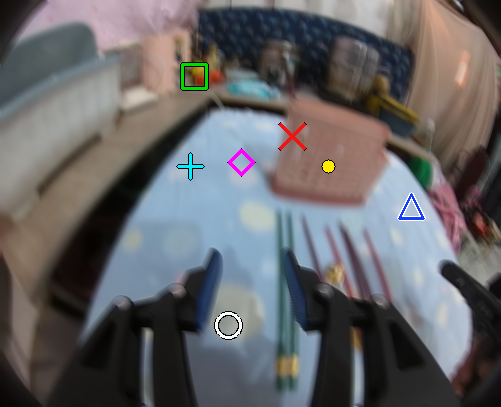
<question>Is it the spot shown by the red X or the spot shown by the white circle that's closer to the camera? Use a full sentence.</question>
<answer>Between the spot shown by the red X and the spot shown by the white circle, the lens is nearest to the spot shown by the white circle.</answer>
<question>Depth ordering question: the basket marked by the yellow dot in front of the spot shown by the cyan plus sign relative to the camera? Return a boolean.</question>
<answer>true</answer>
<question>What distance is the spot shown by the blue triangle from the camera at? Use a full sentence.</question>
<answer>The z-distance from the camera to the spot shown by the blue triangle is 348 mm.</answer>
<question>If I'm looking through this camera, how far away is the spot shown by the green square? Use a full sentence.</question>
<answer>As far as I can tell, the spot shown by the green square is 744 mm from the camera.</answer>
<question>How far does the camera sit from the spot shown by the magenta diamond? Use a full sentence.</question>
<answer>The scene depth at the spot shown by the magenta diamond is 357 mm.</answer>
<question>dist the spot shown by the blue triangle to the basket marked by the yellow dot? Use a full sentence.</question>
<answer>The distance of the spot shown by the blue triangle from the basket marked by the yellow dot is about 300 mm.</answer>
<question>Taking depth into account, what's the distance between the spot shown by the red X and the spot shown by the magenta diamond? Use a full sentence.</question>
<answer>As the crow flies, the spot shown by the red X to the spot shown by the magenta diamond is 141 mm.</answer>
